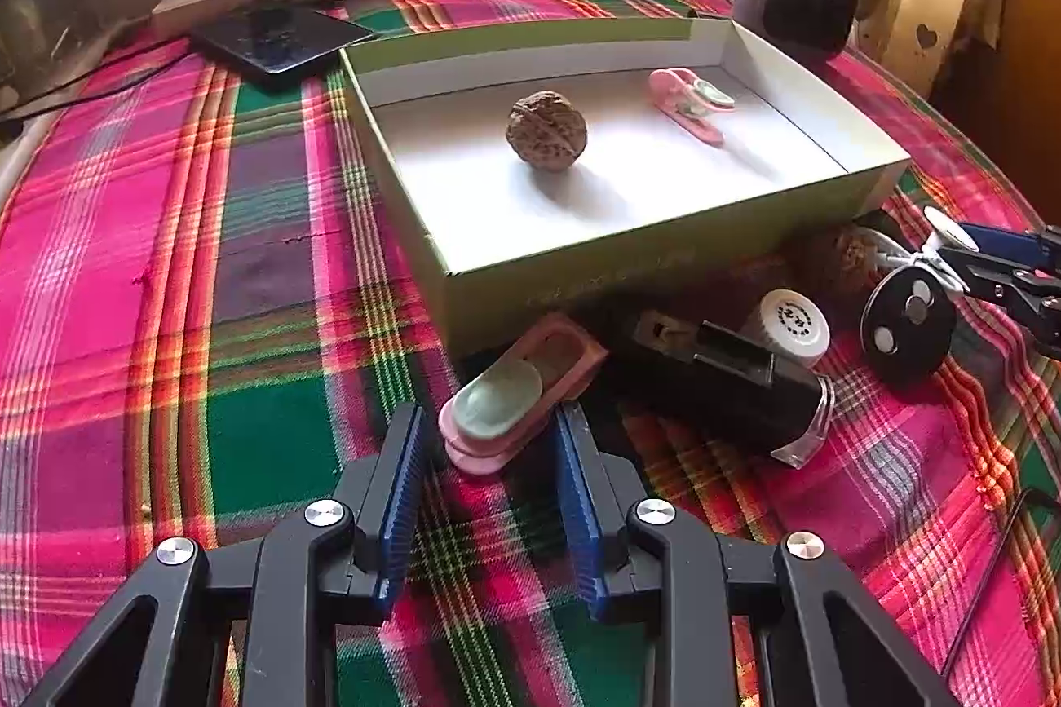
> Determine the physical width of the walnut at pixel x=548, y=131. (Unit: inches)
Approx. 1.2 inches
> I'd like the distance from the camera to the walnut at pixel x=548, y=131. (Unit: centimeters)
Approx. 18.2 centimeters
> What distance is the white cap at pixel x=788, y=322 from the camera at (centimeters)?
Approx. 13.4 centimeters
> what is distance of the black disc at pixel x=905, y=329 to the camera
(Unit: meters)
Approx. 0.134 meters
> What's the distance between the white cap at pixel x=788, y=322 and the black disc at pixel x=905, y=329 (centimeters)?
Approx. 5.9 centimeters
